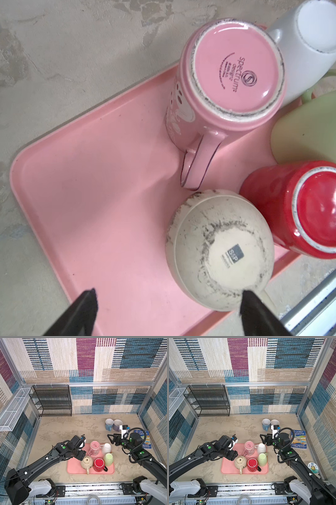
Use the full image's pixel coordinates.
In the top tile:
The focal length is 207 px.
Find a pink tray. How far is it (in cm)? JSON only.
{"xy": [93, 193], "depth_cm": 24.5}
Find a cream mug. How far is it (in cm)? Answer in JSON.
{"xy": [221, 251], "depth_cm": 16.4}
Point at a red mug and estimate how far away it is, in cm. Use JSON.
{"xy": [329, 209], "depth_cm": 18.3}
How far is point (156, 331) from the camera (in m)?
0.233
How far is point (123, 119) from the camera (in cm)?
26.0
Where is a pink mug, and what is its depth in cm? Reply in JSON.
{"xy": [236, 72], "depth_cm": 15.9}
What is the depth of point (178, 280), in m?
0.181
